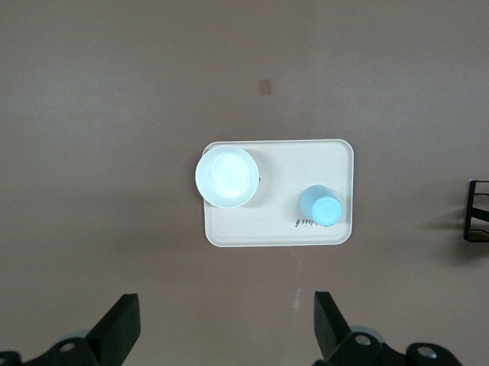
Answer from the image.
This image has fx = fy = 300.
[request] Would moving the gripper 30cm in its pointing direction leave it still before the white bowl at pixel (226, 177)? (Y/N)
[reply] Y
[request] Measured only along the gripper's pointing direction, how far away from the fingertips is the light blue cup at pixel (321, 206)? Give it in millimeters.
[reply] Looks like 361mm.
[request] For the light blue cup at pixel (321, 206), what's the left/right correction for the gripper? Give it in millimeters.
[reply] 141mm right, roughly.
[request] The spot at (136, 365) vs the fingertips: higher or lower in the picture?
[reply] The spot at (136, 365) is lower in the picture.
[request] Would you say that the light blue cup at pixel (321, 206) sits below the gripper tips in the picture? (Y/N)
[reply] N.
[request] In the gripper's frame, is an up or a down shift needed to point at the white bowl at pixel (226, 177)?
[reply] Move the gripper up.
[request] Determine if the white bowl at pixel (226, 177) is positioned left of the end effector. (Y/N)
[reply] Y
